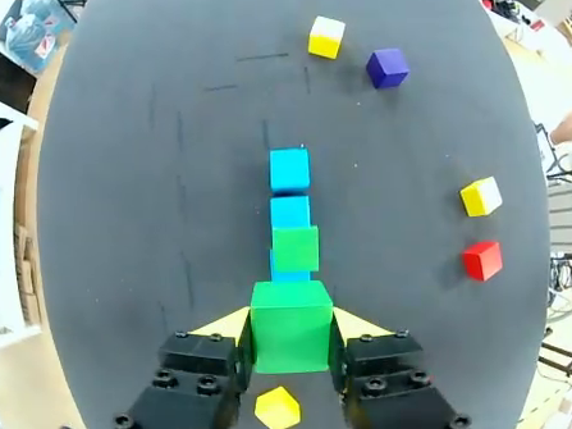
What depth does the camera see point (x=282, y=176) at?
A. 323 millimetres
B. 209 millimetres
B.

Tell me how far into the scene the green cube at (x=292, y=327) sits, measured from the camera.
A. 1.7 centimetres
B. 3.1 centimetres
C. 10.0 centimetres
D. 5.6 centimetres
C.

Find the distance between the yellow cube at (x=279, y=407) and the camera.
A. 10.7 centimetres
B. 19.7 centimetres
B.

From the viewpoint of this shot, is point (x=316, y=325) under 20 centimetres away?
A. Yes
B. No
A.

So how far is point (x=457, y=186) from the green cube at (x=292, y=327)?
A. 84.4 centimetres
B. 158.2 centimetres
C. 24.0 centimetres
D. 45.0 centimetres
C.

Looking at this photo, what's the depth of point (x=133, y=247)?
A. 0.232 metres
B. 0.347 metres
A.

